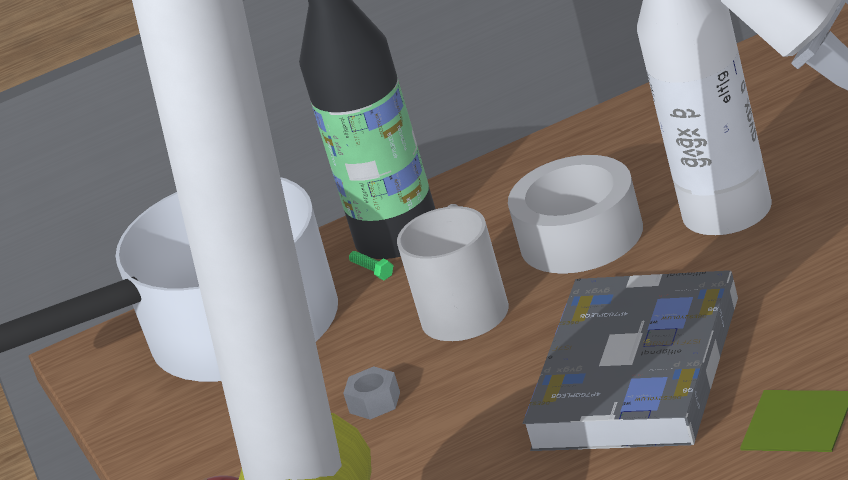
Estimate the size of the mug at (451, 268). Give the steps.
Real size ≈ 11.0 cm
Edge pixels: (434, 210), (472, 337)
Apparent size = √((472 - 434)² + (337 - 210)²) = 133 px
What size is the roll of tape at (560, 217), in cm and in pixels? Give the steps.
Real size ≈ 10.4 cm
Edge pixels: (515, 229), (636, 198)
Apparent size = √((636 - 515)² + (229 - 198)²) = 125 px
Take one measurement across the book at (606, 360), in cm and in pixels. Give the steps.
Real size ≈ 13.7 cm
Edge pixels: (544, 363), (719, 357)
Apparent size = √((719 - 544)² + (363 - 357)²) = 175 px
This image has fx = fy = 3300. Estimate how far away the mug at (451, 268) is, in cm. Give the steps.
Depth = focal length · real size / apparent size = 3300 · 11.0 / 133 = 272.9 cm
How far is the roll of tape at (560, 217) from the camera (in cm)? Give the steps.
Depth = focal length · real size / apparent size = 3300 · 10.4 / 125 = 274.6 cm
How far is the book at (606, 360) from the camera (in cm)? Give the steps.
Depth = focal length · real size / apparent size = 3300 · 13.7 / 175 = 258.3 cm
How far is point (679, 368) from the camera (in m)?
2.54
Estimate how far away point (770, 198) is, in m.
2.75
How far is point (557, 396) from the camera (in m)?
2.55
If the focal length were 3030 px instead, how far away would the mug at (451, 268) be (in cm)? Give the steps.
Depth = focal length · real size / apparent size = 3030 · 11.0 / 133 = 250.6 cm
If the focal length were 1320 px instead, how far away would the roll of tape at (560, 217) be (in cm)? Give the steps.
Depth = focal length · real size / apparent size = 1320 · 10.4 / 125 = 109.8 cm
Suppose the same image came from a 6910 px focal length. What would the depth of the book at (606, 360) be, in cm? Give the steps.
Depth = focal length · real size / apparent size = 6910 · 13.7 / 175 = 541.0 cm
